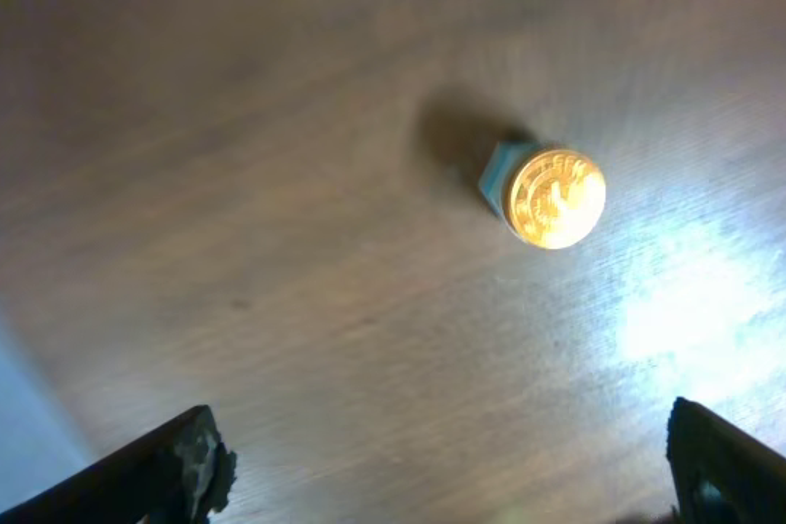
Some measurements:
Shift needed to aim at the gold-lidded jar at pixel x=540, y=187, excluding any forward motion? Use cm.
4.3 centimetres right and 2.2 centimetres up.

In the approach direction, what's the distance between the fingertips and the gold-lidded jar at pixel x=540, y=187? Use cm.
10.4 centimetres more.

